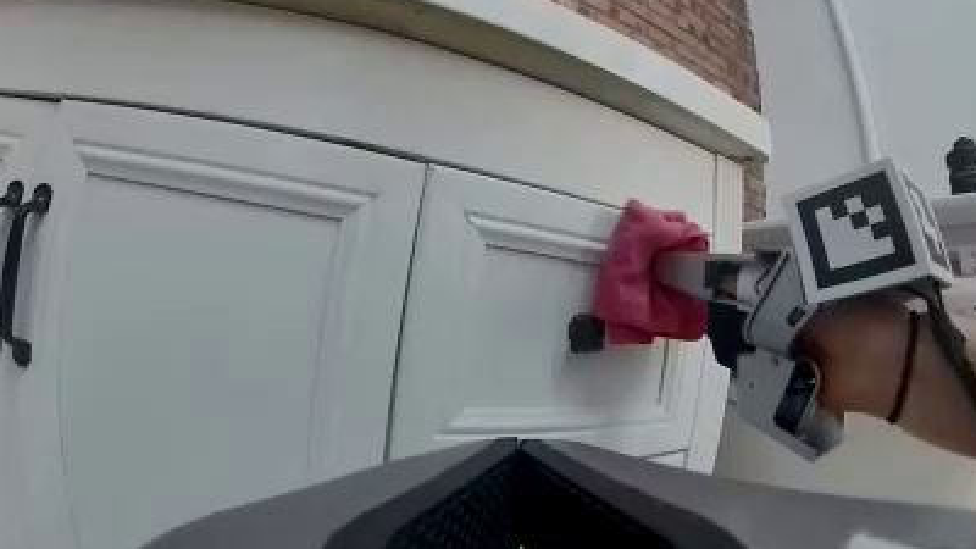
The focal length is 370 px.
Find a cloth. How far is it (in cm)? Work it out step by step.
Location: (635, 311)
Endpoints: (648, 343), (652, 209)
Size in pixels = sqrt((652 - 648)^2 + (343 - 209)^2) = 134 px
Real size: about 11.0 cm
Depth = focal length * real size / size in pixels = 370 * 11.0 / 134 = 30.4 cm
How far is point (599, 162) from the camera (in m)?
0.32
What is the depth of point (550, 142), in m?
0.30
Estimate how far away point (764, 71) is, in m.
1.25
